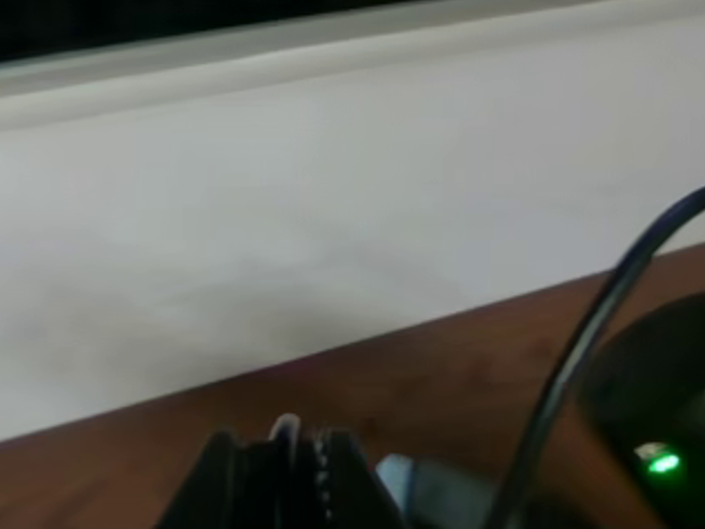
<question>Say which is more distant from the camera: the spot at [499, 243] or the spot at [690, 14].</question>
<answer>the spot at [499, 243]</answer>
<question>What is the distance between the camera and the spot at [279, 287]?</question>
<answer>70.8 cm</answer>
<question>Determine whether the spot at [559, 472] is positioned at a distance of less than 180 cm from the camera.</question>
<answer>yes</answer>
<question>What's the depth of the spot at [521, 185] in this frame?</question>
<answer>75.4 cm</answer>
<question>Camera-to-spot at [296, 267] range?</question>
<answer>69.8 cm</answer>
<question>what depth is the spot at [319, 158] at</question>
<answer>61.4 cm</answer>
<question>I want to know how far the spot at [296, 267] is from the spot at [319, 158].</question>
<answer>12.8 cm</answer>
